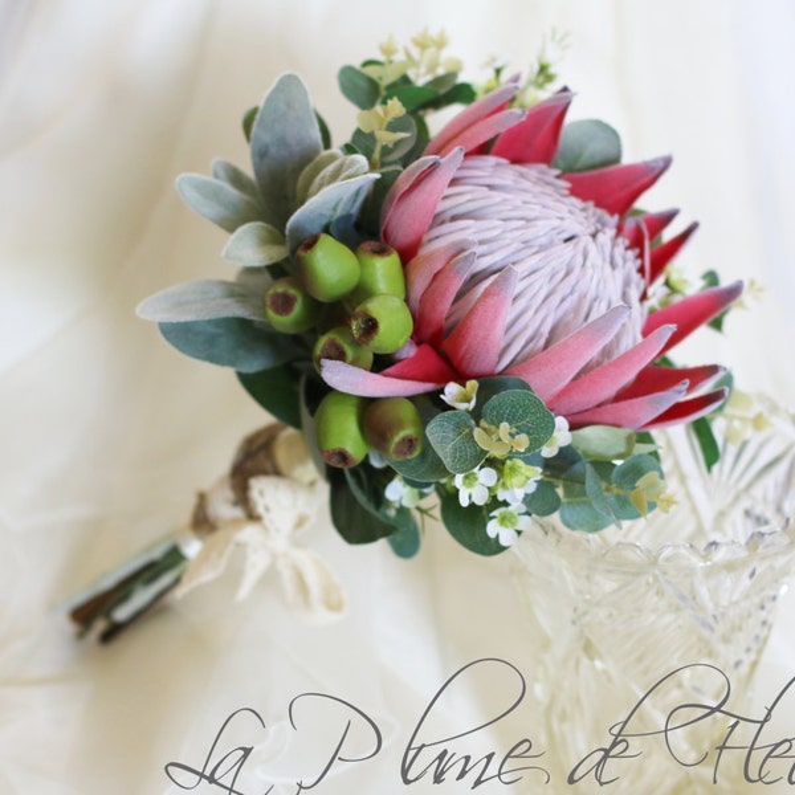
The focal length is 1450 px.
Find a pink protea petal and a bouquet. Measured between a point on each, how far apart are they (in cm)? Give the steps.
Pink protea petal: pixel (391, 378), depth: about 53.0 cm
Bouquet: pixel (432, 325), depth: about 53.4 cm
Difference across the image: about 2.5 cm
Depth difference = 53.4 - 53.0 = 0.4 cm
Distance = sqrt(difference across the image^2 + depth difference^2) = sqrt(2.5^2 + 0.4^2) = 2.5 cm
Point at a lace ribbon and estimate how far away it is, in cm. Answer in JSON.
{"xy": [266, 543], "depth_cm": 70.1}
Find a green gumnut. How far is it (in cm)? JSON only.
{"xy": [341, 429], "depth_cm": 53.5}
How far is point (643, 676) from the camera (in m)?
0.674
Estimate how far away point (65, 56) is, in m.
0.713
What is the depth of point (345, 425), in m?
0.536
